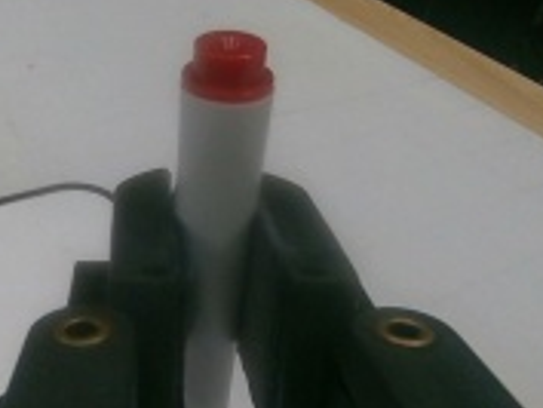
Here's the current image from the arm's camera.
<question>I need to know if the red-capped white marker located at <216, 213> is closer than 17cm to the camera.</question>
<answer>Yep.</answer>
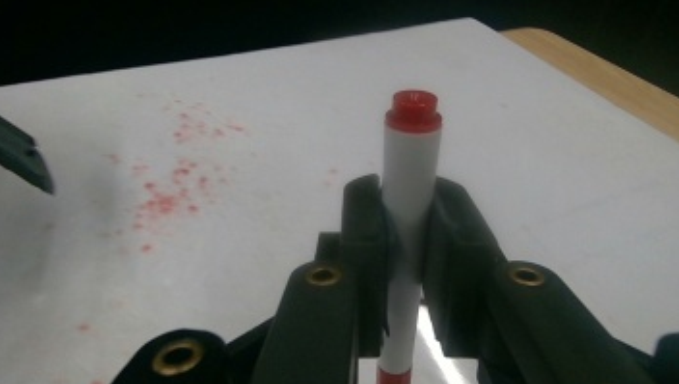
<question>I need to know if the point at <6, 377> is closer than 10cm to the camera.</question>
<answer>Nope.</answer>
